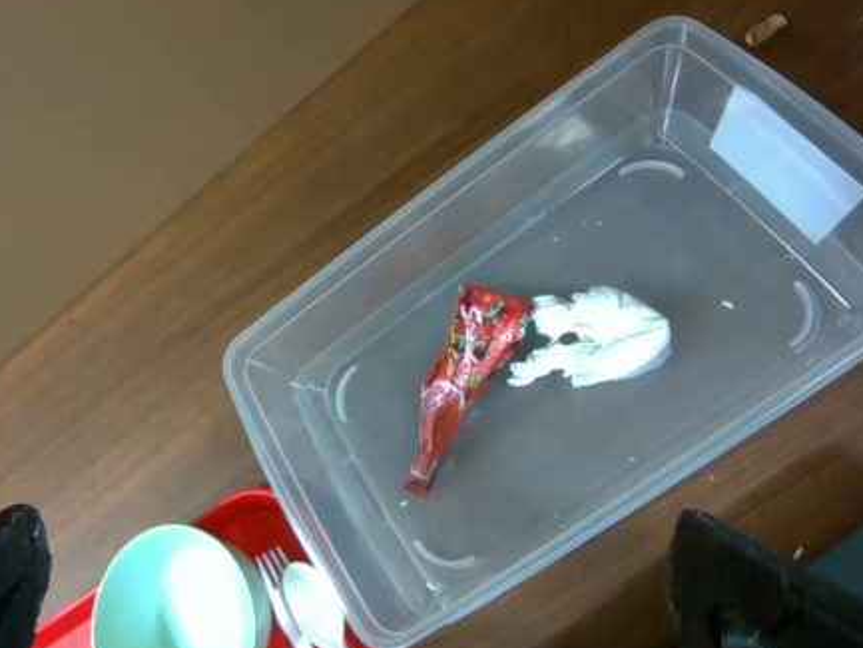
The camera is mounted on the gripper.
Of the gripper's right or left sides in the wrist camera view, which one has the red wrapper?
A: right B: left
A
To hold on to the bowl near (184, 603) with a single half-width crop, which side should I cut away, left or right?
A: right B: left
A
If only the left half of the picture were blacked out, would the white tissue be mostly blacked out too?
A: no B: yes
A
